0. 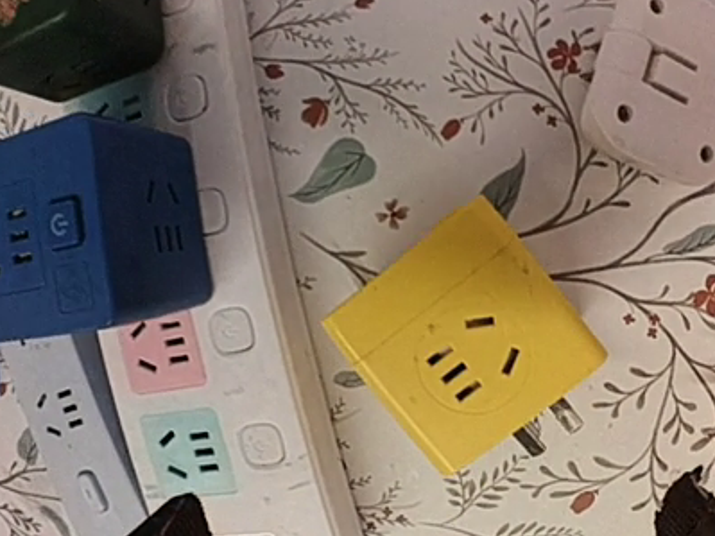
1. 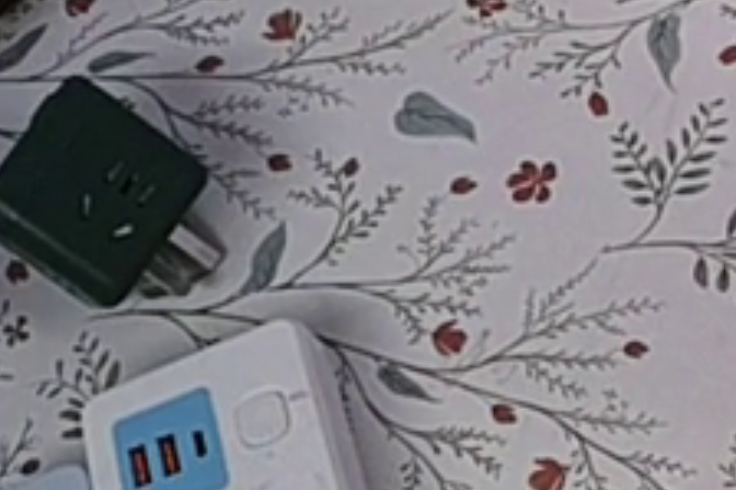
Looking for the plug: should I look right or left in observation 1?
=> left
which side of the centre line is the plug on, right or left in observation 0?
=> right
